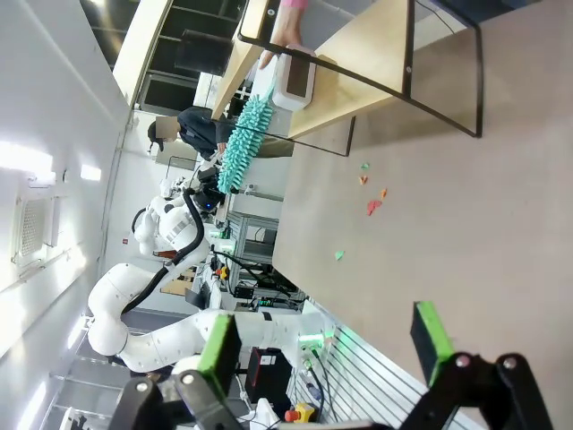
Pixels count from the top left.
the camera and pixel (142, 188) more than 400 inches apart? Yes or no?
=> No
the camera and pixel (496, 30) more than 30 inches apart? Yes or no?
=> No
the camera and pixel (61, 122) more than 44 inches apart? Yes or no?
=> Yes
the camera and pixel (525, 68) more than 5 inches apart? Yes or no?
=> Yes
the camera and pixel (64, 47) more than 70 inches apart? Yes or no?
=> Yes
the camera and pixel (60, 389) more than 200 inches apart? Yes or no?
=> No
